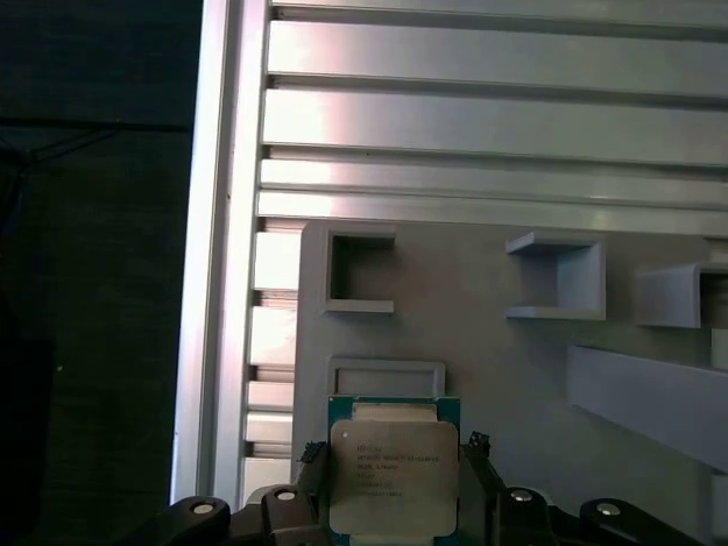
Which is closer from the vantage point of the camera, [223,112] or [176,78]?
[223,112]

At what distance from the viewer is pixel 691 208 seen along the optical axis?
0.251 metres

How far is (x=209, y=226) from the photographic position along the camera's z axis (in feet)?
0.819

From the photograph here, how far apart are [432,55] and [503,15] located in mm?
47

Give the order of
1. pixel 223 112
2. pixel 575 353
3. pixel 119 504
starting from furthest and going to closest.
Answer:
1. pixel 119 504
2. pixel 223 112
3. pixel 575 353

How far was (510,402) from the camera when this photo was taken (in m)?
0.237

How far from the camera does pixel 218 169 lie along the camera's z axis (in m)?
0.252

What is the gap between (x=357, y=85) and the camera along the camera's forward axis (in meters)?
0.259

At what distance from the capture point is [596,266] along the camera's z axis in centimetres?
20.3

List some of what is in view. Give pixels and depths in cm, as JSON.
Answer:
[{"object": "cpu", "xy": [390, 473], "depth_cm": 15.1}]

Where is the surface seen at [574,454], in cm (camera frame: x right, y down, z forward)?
(10.9, 9.4, 23.6)

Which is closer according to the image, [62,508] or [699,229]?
[699,229]

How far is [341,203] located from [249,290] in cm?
6.9

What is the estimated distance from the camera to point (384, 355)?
9.39 inches

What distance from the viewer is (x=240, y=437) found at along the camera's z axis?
243 millimetres

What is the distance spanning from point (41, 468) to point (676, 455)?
1.280 metres

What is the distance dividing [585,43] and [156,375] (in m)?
1.078

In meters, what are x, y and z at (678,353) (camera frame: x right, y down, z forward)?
(0.166, 0.042, 0.240)
